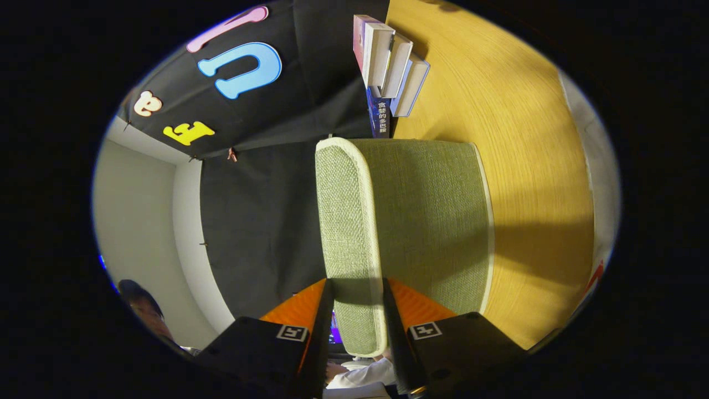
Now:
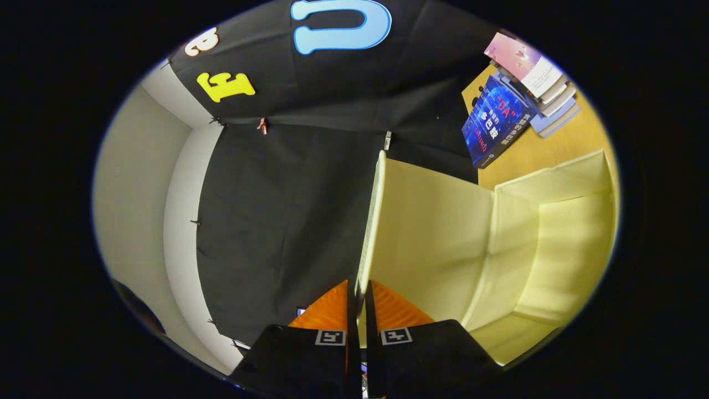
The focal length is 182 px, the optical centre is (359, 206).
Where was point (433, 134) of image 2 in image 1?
[368, 127]
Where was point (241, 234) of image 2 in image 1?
[239, 244]
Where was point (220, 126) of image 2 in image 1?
[199, 161]
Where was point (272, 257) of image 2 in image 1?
[266, 257]
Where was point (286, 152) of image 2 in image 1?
[255, 172]
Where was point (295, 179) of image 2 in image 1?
[267, 192]
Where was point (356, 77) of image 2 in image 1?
[284, 101]
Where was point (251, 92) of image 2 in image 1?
[212, 132]
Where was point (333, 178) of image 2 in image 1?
[294, 185]
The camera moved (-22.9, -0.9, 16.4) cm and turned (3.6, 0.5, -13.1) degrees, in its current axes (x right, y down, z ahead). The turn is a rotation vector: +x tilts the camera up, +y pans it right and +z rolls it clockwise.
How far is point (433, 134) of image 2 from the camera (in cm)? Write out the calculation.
Match in image 1: (368, 127)
Lens distortion: too large to triangulate
Depth by eye: about 80.3 cm
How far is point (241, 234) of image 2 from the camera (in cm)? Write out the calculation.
Match in image 1: (239, 244)
Lens distortion: too large to triangulate
Depth by eye: about 80.4 cm
